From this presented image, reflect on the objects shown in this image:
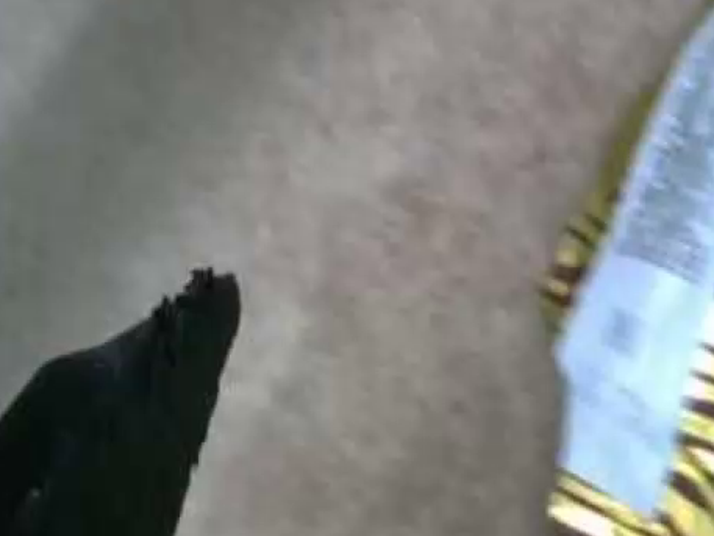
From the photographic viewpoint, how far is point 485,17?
0.221 metres

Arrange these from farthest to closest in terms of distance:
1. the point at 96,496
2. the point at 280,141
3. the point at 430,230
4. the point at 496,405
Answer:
the point at 280,141, the point at 430,230, the point at 496,405, the point at 96,496

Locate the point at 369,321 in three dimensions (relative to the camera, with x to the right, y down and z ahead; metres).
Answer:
(0.004, 0.010, 0.199)

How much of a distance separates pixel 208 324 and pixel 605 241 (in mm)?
94

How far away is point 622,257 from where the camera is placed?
161 mm

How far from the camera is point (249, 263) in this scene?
0.732ft

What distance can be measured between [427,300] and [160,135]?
0.109 m

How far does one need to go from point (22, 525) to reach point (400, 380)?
11.9 centimetres

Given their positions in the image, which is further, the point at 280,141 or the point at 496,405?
the point at 280,141

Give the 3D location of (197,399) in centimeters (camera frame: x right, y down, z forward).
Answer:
(-2.2, 1.4, 11.2)

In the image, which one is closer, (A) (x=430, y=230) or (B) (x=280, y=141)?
(A) (x=430, y=230)

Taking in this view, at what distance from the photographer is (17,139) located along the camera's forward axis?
0.936 feet

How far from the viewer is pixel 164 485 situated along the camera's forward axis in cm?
10.2

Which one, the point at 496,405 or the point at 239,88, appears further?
the point at 239,88

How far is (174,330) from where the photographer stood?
109 mm

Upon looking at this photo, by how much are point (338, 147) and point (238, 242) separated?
0.035 metres

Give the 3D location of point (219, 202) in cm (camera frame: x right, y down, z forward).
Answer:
(-3.9, -1.4, 23.6)

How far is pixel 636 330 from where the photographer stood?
0.150 meters

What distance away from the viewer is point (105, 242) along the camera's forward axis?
0.818 feet

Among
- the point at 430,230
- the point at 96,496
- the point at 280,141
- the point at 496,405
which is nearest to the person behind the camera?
the point at 96,496

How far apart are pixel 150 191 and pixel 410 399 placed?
0.108 m

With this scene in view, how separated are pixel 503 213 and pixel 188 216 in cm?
9.9

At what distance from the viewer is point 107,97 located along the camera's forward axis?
10.84 inches
